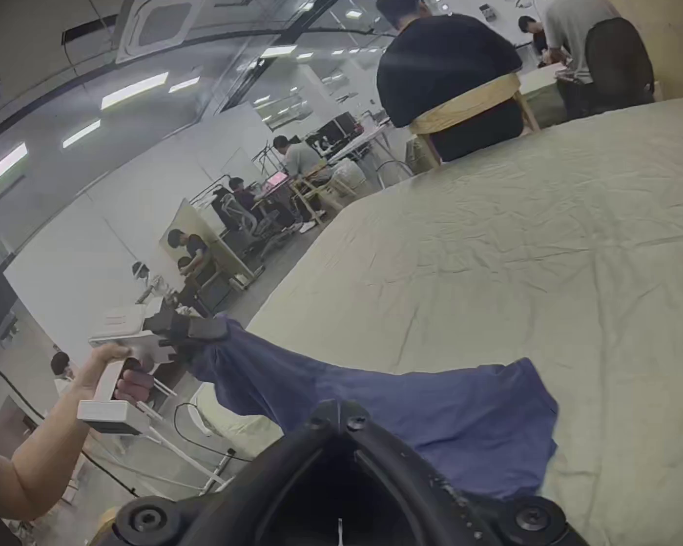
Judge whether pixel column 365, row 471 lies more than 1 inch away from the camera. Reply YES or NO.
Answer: YES.
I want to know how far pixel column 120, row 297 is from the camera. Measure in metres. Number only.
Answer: 3.598
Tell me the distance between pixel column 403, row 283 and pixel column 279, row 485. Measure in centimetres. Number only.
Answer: 56.0
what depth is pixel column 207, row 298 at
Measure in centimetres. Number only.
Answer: 337.1
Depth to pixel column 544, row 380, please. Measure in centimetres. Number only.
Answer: 25.6
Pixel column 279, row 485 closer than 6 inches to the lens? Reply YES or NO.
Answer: YES.
